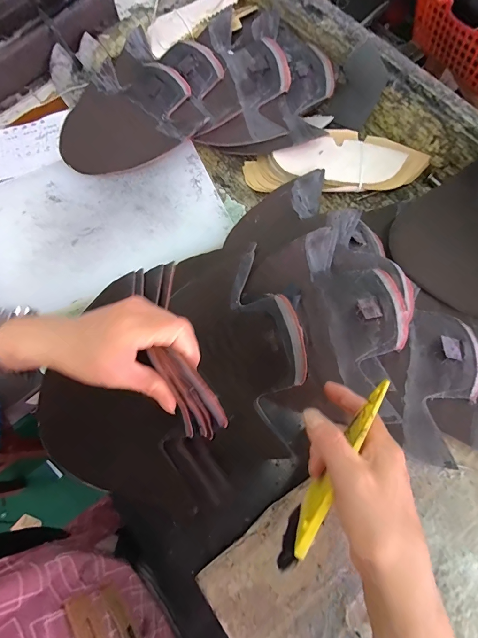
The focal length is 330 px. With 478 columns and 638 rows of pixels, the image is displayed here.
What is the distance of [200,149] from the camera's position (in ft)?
1.49

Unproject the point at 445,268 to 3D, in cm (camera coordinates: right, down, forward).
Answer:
(23.2, -5.6, 36.7)

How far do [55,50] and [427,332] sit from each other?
636mm

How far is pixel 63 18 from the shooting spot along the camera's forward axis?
18.38 inches

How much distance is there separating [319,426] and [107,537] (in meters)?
0.29

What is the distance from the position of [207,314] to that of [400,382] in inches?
7.72

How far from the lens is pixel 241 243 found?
36.0cm

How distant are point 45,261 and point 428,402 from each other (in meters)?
0.43

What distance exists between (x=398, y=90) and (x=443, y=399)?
35.7 centimetres

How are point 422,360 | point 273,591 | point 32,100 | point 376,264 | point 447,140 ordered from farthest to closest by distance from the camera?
point 32,100 → point 447,140 → point 376,264 → point 422,360 → point 273,591

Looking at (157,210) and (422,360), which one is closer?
(422,360)

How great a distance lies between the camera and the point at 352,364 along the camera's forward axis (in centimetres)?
30.7

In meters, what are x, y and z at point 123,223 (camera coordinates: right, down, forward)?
(-0.139, -0.114, 0.392)

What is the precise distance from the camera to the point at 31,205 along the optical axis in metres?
0.41

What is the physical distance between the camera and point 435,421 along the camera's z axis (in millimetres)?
293

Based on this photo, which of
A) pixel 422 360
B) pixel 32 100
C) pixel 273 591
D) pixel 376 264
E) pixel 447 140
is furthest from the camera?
pixel 32 100

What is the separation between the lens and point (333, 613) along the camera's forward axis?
0.869ft

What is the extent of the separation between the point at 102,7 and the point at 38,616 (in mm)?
711

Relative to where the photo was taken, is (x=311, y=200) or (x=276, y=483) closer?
(x=276, y=483)

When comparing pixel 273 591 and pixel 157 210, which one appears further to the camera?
pixel 157 210

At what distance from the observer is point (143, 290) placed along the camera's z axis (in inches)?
11.27

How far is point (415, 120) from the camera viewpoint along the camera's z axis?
0.40 m

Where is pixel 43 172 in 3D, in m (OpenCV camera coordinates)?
(-0.250, -0.188, 0.420)
